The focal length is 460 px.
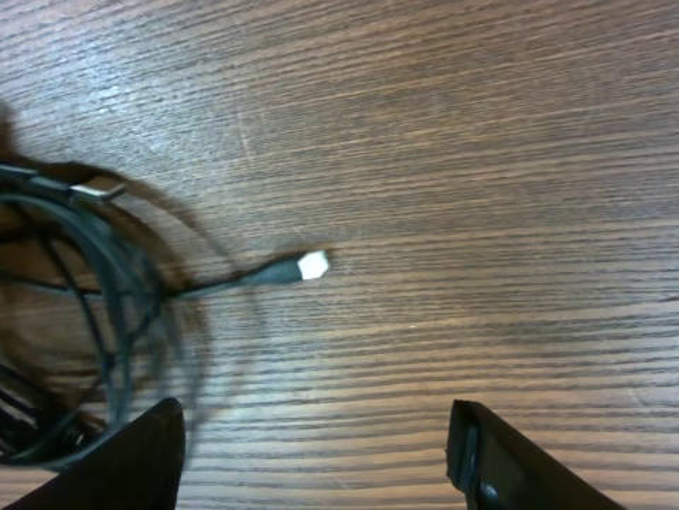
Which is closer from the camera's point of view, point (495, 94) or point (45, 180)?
point (495, 94)

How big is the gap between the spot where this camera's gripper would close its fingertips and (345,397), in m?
0.086

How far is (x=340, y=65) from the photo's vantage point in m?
0.136

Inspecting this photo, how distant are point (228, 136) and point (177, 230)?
41mm

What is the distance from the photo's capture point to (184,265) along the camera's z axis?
17.2 cm

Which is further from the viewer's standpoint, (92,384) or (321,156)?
(92,384)

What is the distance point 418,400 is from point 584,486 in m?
0.112

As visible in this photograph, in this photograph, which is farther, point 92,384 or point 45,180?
point 92,384

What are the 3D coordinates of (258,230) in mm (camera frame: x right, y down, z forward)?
(-29, -9, 161)

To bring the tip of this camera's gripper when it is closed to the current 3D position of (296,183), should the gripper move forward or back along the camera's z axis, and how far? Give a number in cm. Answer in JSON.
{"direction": "forward", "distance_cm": 5.7}

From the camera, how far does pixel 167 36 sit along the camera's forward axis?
0.143 meters

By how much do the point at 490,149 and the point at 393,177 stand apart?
0.096 ft

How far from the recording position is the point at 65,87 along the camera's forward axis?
0.514 feet

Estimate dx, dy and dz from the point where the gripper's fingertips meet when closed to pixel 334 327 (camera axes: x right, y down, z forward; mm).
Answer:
(2, -8, 74)

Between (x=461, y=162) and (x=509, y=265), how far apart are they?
37 mm

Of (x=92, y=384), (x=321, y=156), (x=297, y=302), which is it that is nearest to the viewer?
(x=321, y=156)

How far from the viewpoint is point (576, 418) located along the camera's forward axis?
161 millimetres

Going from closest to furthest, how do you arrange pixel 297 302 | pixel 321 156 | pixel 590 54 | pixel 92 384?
pixel 590 54
pixel 321 156
pixel 297 302
pixel 92 384

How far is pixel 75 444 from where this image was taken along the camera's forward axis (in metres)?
0.213

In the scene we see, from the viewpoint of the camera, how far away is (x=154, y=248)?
0.172 meters

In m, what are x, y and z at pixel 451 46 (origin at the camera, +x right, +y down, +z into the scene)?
(0.031, -0.058, 0.129)

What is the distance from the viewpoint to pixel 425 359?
16.5cm

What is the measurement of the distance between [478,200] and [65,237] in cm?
15.6

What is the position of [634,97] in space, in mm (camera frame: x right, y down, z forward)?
(79, -42, 124)

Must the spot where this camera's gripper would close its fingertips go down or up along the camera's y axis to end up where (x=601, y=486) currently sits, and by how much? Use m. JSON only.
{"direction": "down", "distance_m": 0.049}

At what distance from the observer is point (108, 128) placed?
159 mm

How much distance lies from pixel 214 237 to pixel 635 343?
0.145 metres
